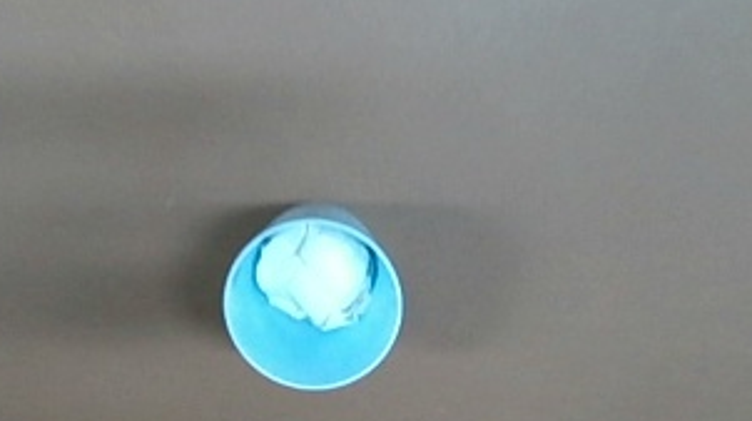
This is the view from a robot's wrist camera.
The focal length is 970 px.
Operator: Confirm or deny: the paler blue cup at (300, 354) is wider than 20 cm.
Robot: No
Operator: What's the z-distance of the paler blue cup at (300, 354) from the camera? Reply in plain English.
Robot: That's 44.5 cm.
